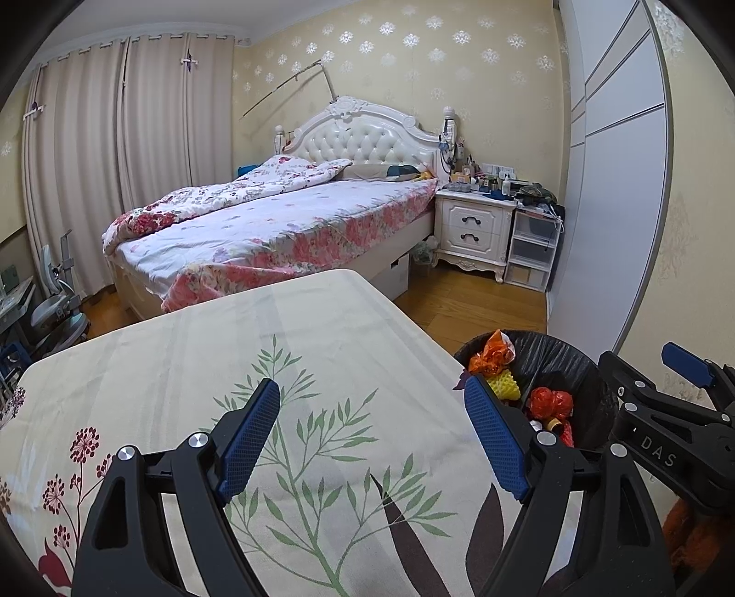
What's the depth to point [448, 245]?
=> 1.86 m
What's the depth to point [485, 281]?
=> 1.82 m
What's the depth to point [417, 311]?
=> 1.53 m
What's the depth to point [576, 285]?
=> 0.92 m
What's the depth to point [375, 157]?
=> 2.14 m
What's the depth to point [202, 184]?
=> 2.47 m
